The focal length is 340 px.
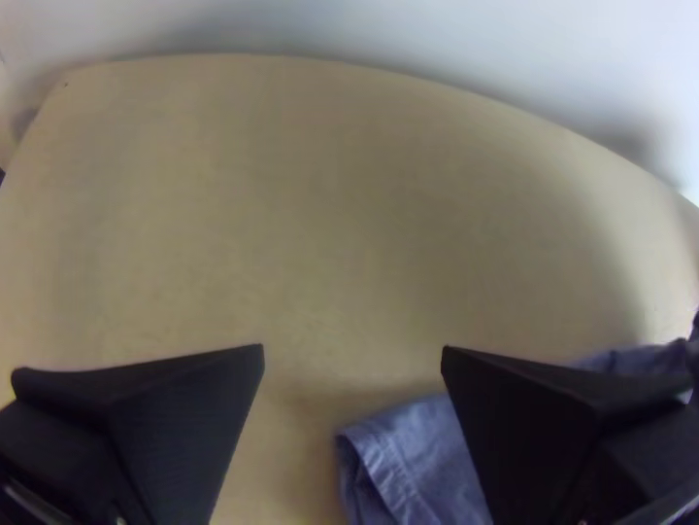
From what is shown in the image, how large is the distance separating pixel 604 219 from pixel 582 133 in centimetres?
28.2

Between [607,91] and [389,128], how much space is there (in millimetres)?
398

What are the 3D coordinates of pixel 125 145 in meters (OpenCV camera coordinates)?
(-0.196, -0.104, 0.234)

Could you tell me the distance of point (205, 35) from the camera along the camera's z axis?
0.36 metres

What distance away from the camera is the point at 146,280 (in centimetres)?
20.2

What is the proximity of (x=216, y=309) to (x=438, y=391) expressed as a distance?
0.15 meters

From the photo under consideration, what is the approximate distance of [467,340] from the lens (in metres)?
0.22

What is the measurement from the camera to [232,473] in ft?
0.56

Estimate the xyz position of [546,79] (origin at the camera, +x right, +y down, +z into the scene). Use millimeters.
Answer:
(283, -266, 370)

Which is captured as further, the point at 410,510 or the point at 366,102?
the point at 366,102

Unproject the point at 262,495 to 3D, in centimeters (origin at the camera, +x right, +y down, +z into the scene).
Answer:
(-5.5, 14.6, 16.8)

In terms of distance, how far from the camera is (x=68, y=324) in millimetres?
182

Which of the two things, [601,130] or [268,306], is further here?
[601,130]

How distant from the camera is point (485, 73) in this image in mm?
390

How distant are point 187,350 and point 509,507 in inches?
7.69

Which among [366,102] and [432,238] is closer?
[432,238]

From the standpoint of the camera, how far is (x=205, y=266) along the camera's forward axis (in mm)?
211

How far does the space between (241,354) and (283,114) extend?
22.7 cm

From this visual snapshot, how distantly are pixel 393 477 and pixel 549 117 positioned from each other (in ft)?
1.77

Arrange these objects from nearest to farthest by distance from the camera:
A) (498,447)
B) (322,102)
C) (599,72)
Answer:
(498,447) → (322,102) → (599,72)

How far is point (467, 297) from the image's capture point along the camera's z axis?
0.23 m

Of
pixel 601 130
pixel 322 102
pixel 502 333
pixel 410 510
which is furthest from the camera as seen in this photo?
pixel 601 130

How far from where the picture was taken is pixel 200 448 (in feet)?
0.22
